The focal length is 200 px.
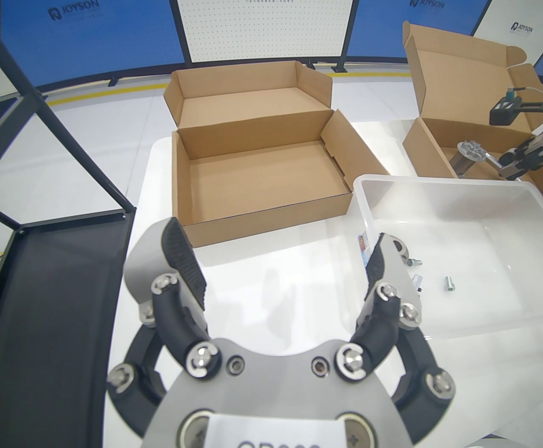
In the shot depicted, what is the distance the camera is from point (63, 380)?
0.28 m

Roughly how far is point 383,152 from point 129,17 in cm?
204.1

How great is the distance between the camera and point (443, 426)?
0.20 m

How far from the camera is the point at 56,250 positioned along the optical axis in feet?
1.38

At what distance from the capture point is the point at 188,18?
141.5 centimetres

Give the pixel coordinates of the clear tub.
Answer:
(425,180)

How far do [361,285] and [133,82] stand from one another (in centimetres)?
248.9

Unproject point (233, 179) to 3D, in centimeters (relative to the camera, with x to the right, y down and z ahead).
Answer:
(-6.1, -8.9, 39.3)

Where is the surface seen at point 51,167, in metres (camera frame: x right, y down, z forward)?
(-1.460, -0.395, 1.282)

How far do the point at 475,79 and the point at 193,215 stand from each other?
2.366 ft

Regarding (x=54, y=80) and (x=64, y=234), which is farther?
(x=54, y=80)

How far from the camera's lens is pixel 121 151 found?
1.38 m

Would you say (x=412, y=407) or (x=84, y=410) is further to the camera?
(x=84, y=410)

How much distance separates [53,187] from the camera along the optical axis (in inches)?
46.98

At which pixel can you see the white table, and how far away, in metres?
[254, 276], 0.297 metres

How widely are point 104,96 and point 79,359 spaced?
2.29 m

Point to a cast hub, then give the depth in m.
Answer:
[470, 153], 0.359 m

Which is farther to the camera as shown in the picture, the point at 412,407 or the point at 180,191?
the point at 180,191

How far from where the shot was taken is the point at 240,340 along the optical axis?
10.02 inches

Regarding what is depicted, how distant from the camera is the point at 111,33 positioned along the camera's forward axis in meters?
1.37
